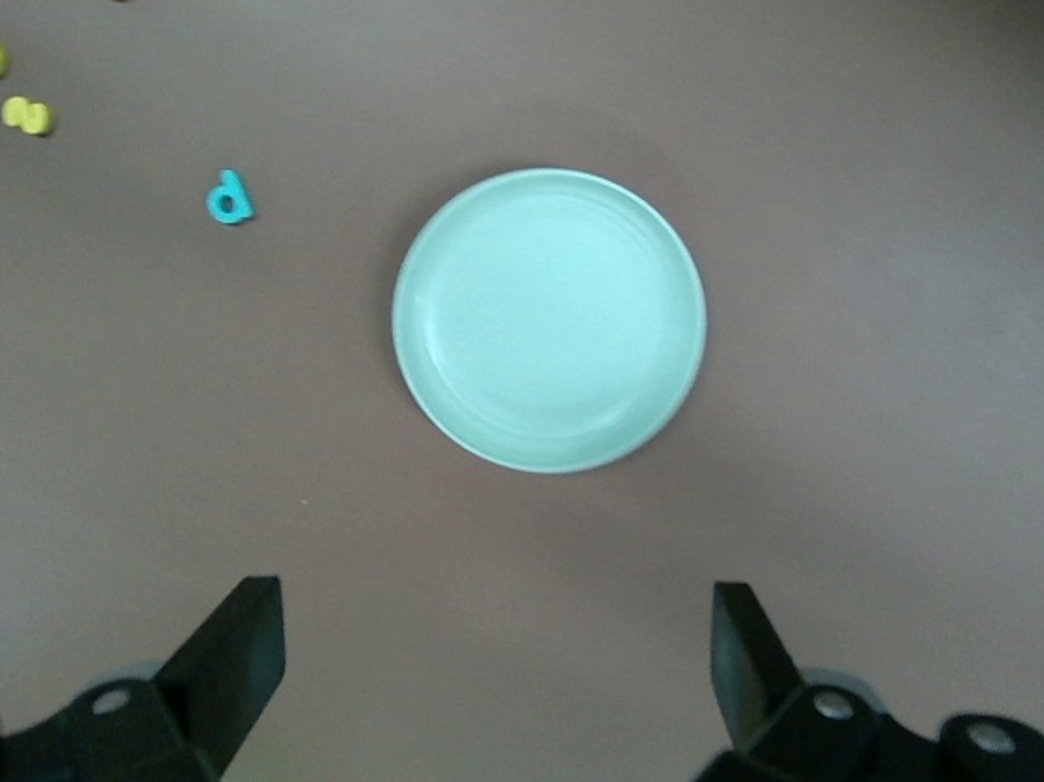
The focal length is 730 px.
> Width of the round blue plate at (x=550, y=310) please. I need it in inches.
7.8in or so.
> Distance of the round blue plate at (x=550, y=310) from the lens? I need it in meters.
0.486m from the camera.
